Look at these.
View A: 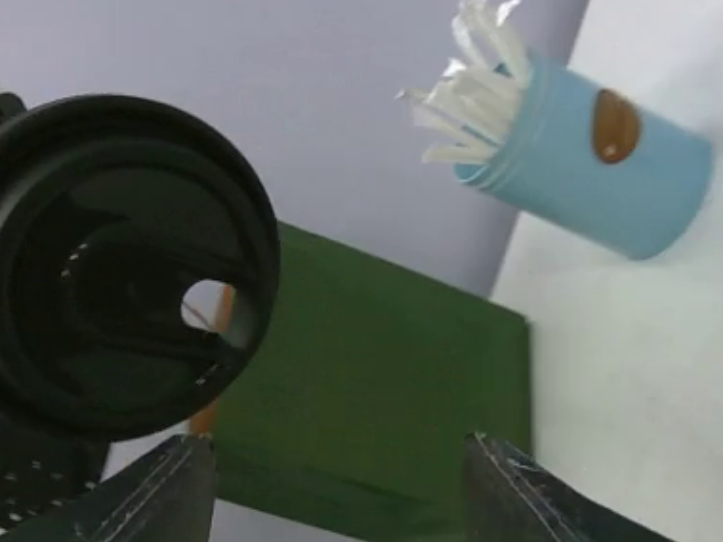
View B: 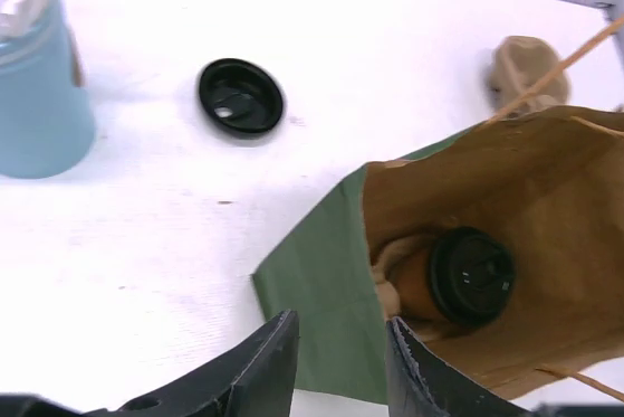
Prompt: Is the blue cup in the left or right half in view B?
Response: left

